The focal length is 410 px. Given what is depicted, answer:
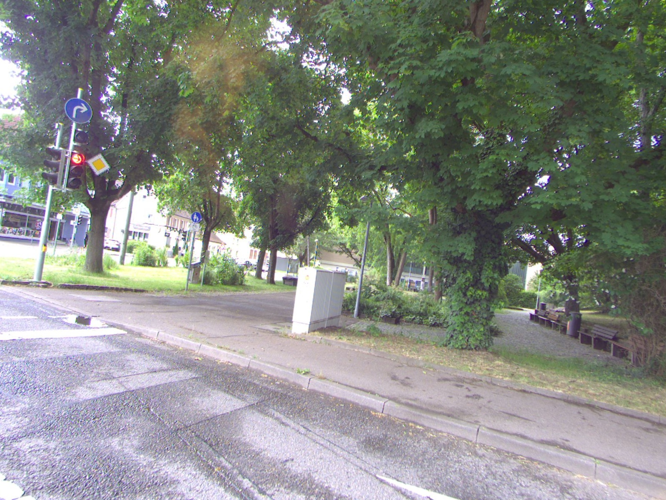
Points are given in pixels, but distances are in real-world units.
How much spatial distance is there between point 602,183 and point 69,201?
1773 centimetres

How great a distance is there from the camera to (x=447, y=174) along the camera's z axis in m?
6.72

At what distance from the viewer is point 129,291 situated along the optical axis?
12912mm

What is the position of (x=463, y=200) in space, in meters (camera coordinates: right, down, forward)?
(2.45, -0.88, 7.70)

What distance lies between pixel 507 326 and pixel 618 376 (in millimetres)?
11668

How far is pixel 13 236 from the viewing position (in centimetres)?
3803

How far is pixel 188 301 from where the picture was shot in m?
12.7

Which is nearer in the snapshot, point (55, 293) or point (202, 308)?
point (55, 293)

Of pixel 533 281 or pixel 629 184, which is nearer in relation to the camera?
pixel 629 184

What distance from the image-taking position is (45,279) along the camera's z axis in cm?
1127

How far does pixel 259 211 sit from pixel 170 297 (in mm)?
11398

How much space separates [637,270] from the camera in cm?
727

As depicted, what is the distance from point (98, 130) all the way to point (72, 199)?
102 inches

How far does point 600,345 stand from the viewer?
14.3 meters

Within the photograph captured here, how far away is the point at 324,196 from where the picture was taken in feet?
95.6

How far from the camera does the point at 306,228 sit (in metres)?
26.3

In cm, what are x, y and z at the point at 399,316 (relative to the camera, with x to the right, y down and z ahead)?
(251, 240, 1539)

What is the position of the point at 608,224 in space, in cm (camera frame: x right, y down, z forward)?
(420, -37, 625)

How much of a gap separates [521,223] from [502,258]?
4.68ft

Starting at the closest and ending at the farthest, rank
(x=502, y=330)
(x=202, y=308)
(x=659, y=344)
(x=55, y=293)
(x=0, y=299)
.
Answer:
(x=659, y=344) → (x=0, y=299) → (x=55, y=293) → (x=202, y=308) → (x=502, y=330)

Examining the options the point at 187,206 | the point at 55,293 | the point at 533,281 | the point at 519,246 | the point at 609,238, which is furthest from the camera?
the point at 533,281

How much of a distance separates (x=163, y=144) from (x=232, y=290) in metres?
6.75

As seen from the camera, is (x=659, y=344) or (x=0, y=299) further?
(x=0, y=299)
